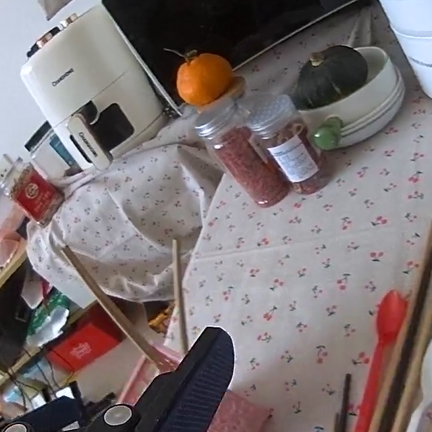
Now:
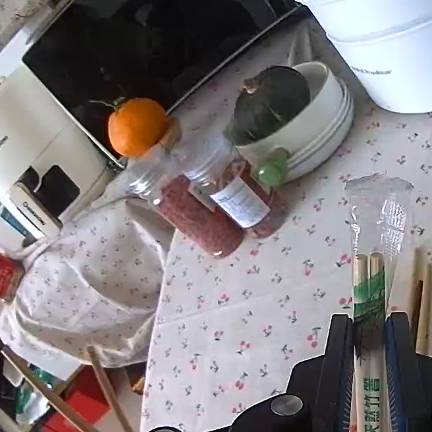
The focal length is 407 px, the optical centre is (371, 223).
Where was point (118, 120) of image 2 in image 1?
[188, 70]
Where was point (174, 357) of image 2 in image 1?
[207, 288]
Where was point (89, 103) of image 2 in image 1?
[162, 51]
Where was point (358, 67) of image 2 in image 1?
[415, 58]
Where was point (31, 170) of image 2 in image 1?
[91, 104]
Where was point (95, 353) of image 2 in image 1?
[120, 284]
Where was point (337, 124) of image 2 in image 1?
[388, 105]
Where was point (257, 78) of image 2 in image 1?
[323, 53]
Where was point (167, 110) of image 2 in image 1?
[233, 68]
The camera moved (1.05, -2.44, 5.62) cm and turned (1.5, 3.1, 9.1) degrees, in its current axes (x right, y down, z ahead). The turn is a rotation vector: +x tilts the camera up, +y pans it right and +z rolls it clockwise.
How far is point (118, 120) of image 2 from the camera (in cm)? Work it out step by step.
Same point in image 1: (188, 70)
Lens distortion: too large to triangulate
Depth ~ 42.9 cm
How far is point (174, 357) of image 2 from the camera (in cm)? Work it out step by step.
Same point in image 1: (207, 288)
Lens distortion: too large to triangulate
Depth ~ 40.1 cm
